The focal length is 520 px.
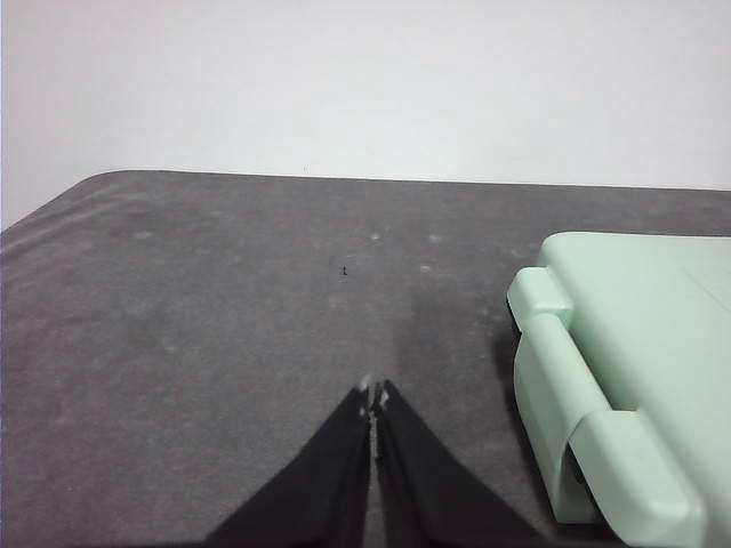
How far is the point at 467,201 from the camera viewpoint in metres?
0.651

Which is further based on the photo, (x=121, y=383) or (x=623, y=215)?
(x=623, y=215)

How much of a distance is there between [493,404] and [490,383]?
0.068 feet

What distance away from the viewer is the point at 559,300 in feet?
0.936

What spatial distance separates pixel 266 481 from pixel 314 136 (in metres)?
0.507

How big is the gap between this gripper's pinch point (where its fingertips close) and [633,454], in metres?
0.121

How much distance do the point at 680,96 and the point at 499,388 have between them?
0.545 meters

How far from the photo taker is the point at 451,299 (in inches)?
17.23

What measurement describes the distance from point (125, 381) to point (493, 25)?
0.559 metres

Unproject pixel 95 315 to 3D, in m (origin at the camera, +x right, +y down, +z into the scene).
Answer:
(-0.211, 0.031, 0.395)

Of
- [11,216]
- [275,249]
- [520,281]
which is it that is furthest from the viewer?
[11,216]

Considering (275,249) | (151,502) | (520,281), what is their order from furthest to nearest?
(275,249), (520,281), (151,502)

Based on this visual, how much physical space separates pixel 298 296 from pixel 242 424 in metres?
0.146

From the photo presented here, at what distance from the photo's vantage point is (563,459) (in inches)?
8.99

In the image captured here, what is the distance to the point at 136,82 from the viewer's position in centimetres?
65.0

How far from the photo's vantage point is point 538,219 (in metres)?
0.604

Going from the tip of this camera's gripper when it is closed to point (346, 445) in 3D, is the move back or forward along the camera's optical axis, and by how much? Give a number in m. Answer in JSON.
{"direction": "back", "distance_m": 0.034}

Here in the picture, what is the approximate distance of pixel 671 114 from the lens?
0.680 metres

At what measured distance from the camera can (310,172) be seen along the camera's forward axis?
2.325 ft

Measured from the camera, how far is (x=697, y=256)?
320 millimetres

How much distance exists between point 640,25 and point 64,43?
2.278 feet

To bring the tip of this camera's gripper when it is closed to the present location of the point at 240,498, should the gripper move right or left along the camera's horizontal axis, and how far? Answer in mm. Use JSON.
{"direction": "left", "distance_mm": 68}

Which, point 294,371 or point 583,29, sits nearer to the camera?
point 294,371

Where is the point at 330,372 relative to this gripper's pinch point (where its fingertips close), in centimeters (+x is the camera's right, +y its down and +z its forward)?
(-3.0, 3.6, 22.4)

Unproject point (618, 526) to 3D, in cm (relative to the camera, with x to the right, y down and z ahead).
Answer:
(8.6, 8.9, 18.3)

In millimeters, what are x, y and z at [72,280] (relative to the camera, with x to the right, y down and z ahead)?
(-253, 5, 439)

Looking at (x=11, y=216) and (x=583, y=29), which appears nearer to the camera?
(x=583, y=29)
